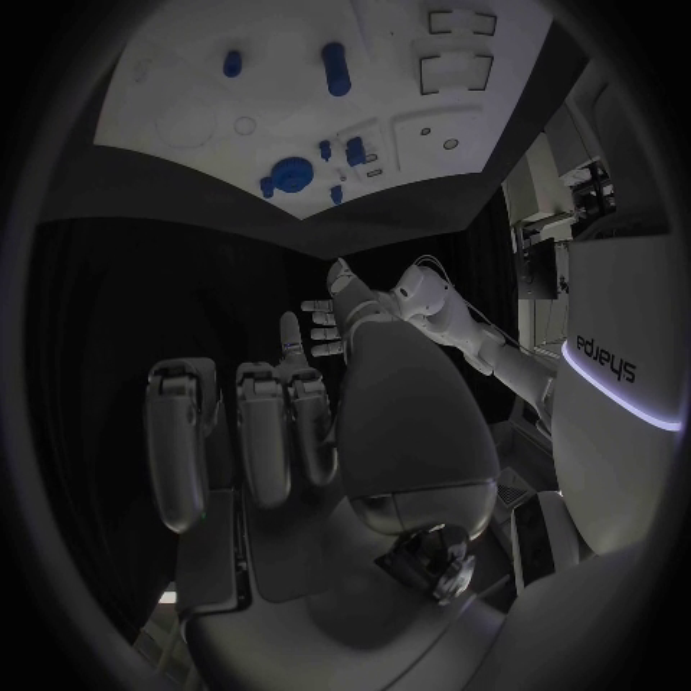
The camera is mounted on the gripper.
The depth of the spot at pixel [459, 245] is 41.8 inches.
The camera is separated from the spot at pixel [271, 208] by 12.8 inches.
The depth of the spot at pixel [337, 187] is 11.6 inches.
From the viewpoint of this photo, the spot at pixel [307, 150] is 8.0 inches away.
